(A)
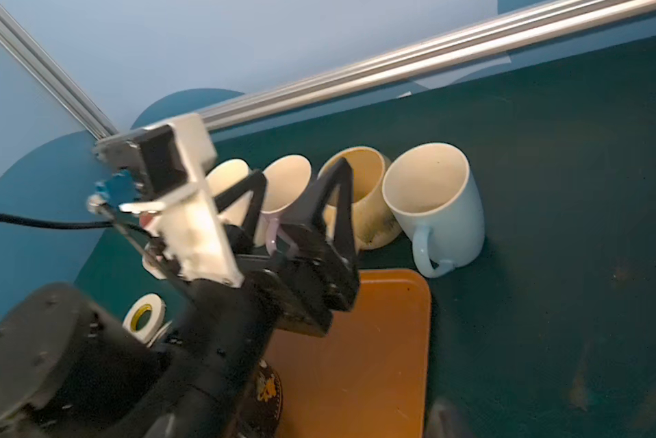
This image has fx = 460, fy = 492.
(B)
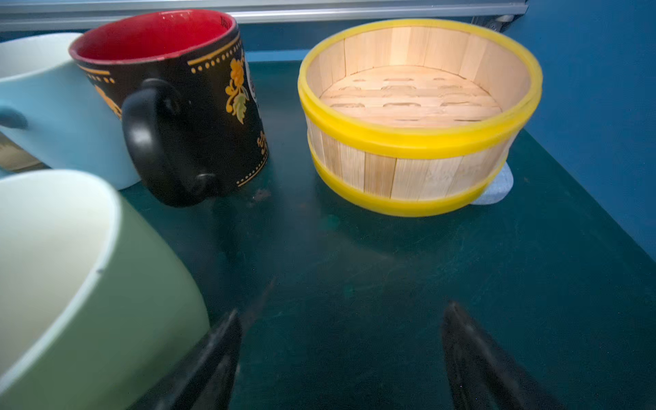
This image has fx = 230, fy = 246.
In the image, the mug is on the left.
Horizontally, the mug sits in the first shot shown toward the right.
